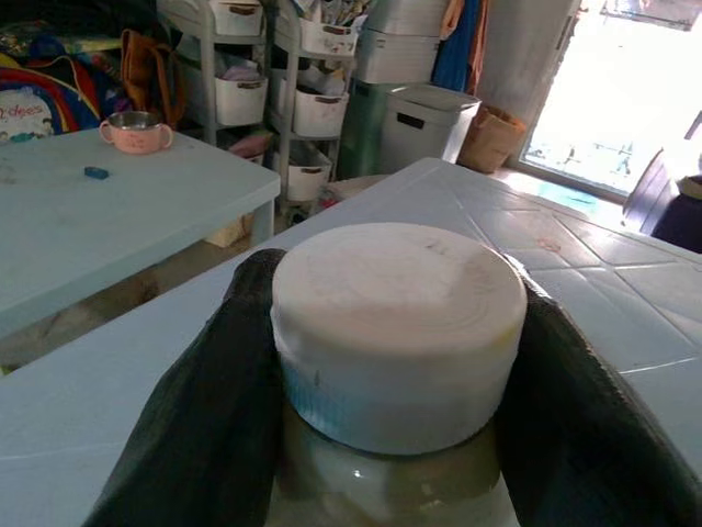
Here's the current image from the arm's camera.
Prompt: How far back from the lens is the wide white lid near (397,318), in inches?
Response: About 2.3 in

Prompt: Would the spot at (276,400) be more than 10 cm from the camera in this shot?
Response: No

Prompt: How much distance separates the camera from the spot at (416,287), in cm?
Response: About 6.5 cm

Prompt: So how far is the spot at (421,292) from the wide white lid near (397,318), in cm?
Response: About 0.7 cm

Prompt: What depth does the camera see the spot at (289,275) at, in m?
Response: About 0.066 m

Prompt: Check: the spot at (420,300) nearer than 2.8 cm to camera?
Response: No

